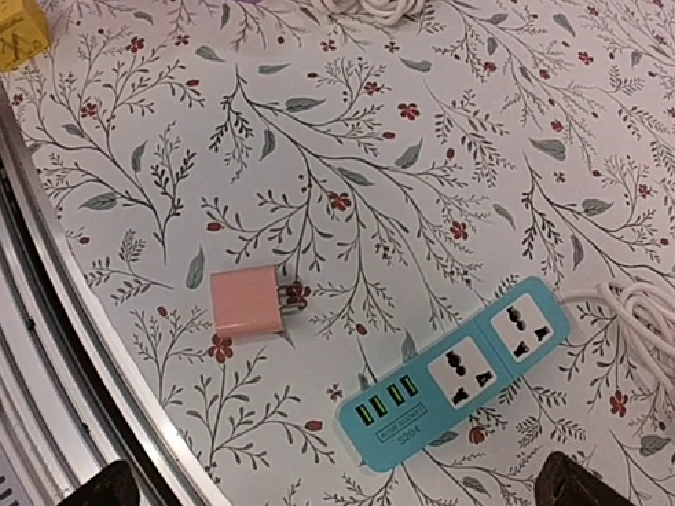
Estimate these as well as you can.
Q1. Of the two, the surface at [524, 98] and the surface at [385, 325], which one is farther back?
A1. The surface at [524, 98].

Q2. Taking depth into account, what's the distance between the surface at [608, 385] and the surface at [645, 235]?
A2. 130 mm.

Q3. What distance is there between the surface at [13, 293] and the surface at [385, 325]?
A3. 288 mm.

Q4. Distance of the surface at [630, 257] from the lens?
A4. 327 mm.

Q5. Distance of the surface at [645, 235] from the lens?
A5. 333 mm.

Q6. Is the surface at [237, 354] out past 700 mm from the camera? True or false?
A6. False.

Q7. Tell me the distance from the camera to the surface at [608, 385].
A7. 298 mm.

